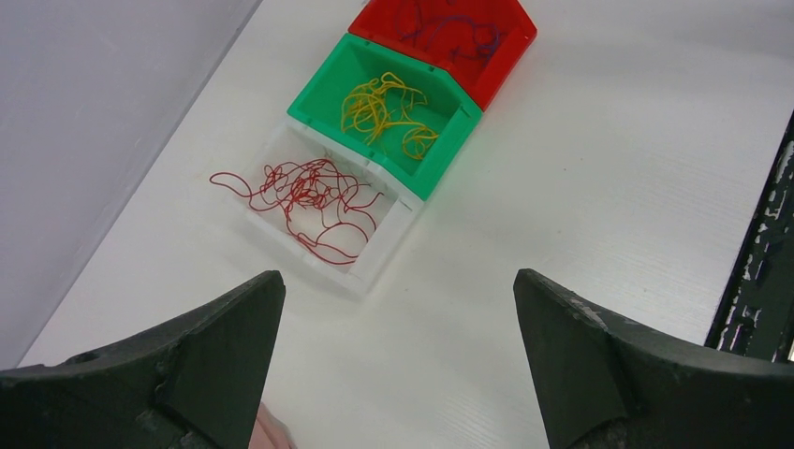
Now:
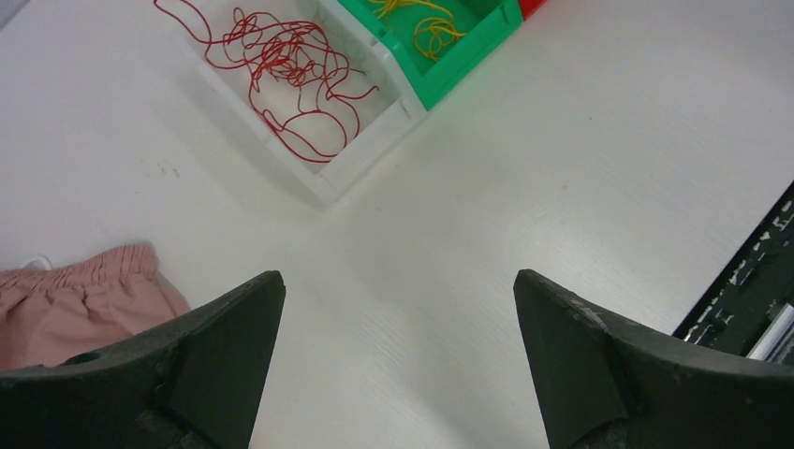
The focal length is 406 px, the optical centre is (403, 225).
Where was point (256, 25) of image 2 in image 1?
[282, 173]
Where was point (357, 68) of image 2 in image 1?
[364, 183]
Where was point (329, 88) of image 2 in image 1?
[345, 203]
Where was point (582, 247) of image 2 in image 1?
[591, 280]
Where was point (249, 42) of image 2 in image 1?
[279, 186]
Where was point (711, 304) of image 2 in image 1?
[733, 304]
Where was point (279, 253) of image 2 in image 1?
[332, 349]
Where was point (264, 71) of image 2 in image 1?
[294, 204]
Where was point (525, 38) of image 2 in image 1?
[491, 123]
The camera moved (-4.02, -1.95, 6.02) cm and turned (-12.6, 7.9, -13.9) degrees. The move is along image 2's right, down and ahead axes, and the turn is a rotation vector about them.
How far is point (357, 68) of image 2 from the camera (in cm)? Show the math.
Match in image 1: (364, 183)
Lens distortion: small
Without the rotation = (364, 183) rotated by (12.6, -7.9, 13.9) degrees = (327, 72)
Shift in x = 327 - 357 = -30 px
Pixels from centre = 327 - 403 = -76 px
Depth = (focal length * move right - pixels from centre * move ahead) / shift = (406 * (-4.02) - (-76) * 6.02) / (-30) = (-1632.12 - (-457.52)) / (-30) = -1174.6 / (-30) = 39.2 cm
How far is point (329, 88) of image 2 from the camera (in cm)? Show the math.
Match in image 1: (345, 203)
Lens distortion: small
Without the rotation = (345, 203) rotated by (12.6, -7.9, 13.9) degrees = (302, 88)
Shift in x = 302 - 329 = -27 px
Pixels from centre = 302 - 403 = -101 px
Depth = (focal length * move right - pixels from centre * move ahead) / shift = (406 * (-4.02) - (-101) * 6.02) / (-27) = (-1632.12 - (-608.02)) / (-27) = -1024.1 / (-27) = 37.9 cm
